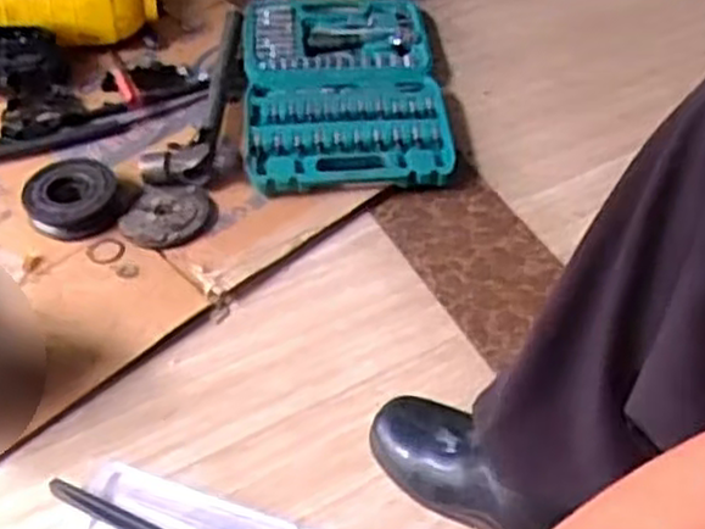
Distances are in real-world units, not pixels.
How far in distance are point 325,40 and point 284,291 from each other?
41.9 centimetres

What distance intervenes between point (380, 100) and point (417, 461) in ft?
1.677

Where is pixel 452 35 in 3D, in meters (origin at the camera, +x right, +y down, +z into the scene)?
(0.149, -0.340, 1.309)

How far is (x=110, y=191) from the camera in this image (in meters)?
1.022

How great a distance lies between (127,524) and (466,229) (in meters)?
0.502

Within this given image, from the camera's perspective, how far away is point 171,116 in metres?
1.149

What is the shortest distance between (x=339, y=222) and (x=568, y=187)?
0.963ft

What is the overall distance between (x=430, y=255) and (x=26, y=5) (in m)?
0.614

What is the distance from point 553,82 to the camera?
1237 millimetres

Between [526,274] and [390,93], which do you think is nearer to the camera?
[526,274]

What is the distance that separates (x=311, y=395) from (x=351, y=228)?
233mm

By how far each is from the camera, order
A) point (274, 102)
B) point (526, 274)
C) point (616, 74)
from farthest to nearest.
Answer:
1. point (616, 74)
2. point (274, 102)
3. point (526, 274)

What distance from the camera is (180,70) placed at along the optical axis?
1.200m

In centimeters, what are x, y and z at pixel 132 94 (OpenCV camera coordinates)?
(-28.1, -21.8, 114.7)

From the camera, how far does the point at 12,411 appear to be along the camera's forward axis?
869mm

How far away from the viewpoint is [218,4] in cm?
128.7

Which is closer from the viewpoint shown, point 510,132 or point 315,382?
point 315,382

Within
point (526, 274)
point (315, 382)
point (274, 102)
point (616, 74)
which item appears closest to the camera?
point (315, 382)

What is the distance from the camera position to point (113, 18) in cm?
116.9

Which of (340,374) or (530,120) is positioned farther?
(530,120)

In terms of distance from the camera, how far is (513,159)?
3.678ft

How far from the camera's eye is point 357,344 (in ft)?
3.081

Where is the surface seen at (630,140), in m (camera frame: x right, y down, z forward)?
(0.369, -0.164, 1.158)
